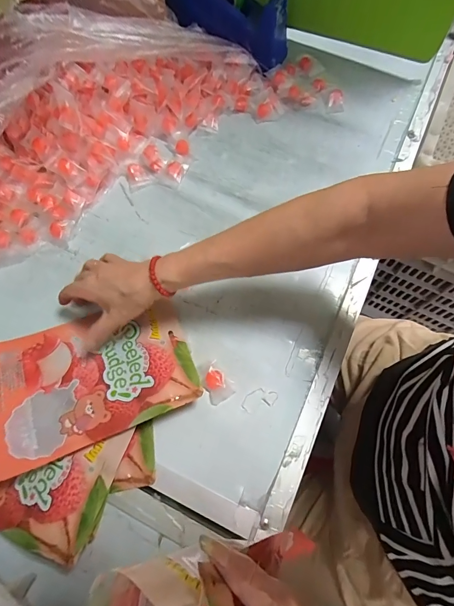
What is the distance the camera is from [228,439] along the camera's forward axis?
0.37 meters

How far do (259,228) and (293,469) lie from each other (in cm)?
25.9

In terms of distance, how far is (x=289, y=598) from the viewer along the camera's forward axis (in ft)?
0.67

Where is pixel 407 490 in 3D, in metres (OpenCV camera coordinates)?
(0.182, 0.188, 0.326)

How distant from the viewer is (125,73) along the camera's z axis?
513 millimetres

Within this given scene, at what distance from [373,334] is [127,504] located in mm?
415

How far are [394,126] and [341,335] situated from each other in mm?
388

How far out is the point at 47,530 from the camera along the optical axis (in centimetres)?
32.7

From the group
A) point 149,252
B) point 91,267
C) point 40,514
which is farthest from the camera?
point 149,252

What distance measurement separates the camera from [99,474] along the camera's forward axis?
34.5 cm

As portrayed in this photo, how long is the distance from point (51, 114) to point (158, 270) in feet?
1.13

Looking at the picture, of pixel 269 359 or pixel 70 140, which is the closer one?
pixel 269 359

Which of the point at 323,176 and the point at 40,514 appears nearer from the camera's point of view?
the point at 40,514

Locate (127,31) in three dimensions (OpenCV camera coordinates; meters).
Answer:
(-0.138, -0.378, 0.457)

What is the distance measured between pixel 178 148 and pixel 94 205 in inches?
6.29

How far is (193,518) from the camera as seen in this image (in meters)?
0.35

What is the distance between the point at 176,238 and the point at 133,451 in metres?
0.28

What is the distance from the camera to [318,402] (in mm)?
378

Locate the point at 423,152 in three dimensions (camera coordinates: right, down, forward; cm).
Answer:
(30.5, -23.4, 49.9)

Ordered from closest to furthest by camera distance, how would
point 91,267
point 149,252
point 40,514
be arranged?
point 40,514 < point 91,267 < point 149,252

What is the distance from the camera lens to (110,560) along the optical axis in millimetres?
338

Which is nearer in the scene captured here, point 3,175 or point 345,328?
point 345,328

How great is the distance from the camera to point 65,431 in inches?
13.83
